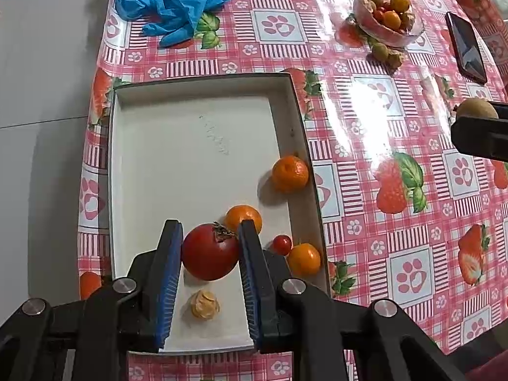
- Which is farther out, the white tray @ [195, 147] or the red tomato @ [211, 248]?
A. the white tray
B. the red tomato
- A.
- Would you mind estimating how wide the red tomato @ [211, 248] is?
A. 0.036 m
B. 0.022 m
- B.
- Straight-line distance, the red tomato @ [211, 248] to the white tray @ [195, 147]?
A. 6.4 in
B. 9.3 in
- B.
